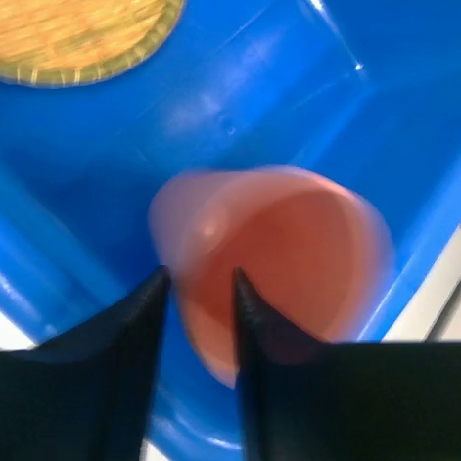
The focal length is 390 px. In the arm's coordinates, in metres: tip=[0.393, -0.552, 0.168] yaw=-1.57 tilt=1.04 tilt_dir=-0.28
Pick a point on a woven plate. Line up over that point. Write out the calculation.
Woven plate: at (24, 37)
Going straight down, the gripper lands at: (191, 272)
Gap right in the image ≈ -0.069 m
Gap up in the image ≈ 0.134 m
Image right, in the arm's axes = (cos(yaw), sin(yaw)) = (cos(-1.57), sin(-1.57)) = (0.001, -1.000)
Image up, in the arm's axes = (-sin(yaw), cos(yaw)) = (1.000, 0.001)
Move = gap right · image right + gap up · image up = -0.069 · (0.001, -1.000) + 0.134 · (1.000, 0.001) = (0.134, 0.069) m
New position = tip + move = (0.393, -0.552) + (0.134, 0.069) = (0.527, -0.483) m
Distance to move = √(0.134² + 0.069²) = 0.151 m
Lined up already (within 0.02 m)? 0.151 ≥ 0.02, so no
